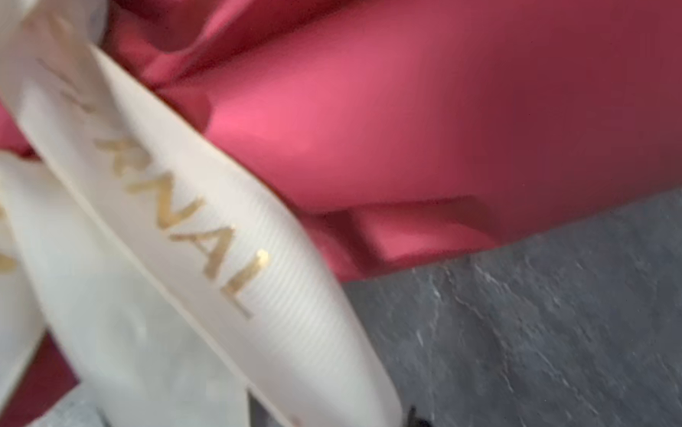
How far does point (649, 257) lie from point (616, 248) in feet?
0.043

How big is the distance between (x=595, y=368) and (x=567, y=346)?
0.012 m

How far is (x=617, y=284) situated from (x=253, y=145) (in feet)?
0.447

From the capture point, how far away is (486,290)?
159 mm

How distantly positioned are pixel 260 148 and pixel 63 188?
3.0 cm

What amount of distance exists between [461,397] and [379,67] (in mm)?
112

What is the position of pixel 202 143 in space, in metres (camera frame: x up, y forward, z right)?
(0.011, 0.086, -0.022)

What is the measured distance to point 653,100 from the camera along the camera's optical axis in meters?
0.083

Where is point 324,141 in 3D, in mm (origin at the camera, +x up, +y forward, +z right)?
(11, 84, -2)

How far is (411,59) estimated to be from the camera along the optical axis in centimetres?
7.9

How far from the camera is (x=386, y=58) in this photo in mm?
79

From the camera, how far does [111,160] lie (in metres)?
0.086

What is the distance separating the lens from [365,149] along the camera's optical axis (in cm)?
8.4

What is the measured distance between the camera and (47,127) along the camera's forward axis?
8.2 cm

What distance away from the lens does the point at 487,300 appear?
159mm

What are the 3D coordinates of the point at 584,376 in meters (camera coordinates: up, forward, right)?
(-0.049, 0.164, 0.079)

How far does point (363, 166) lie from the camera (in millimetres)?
86
